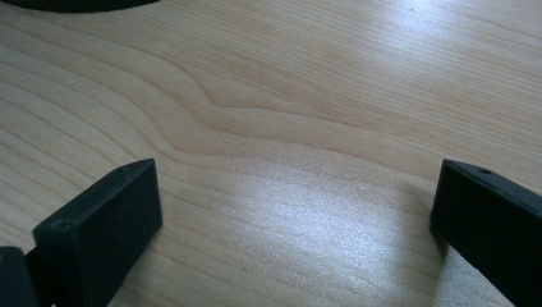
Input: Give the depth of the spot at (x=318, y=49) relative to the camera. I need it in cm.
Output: Around 13.2 cm.
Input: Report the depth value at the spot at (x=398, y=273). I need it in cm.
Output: That's 9.0 cm.
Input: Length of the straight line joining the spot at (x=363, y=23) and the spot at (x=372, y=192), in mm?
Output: Around 89 mm.
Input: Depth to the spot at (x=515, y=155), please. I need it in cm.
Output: Around 10.8 cm.
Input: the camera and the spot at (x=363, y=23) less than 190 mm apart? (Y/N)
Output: Y
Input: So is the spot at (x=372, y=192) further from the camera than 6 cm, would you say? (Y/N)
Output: Y
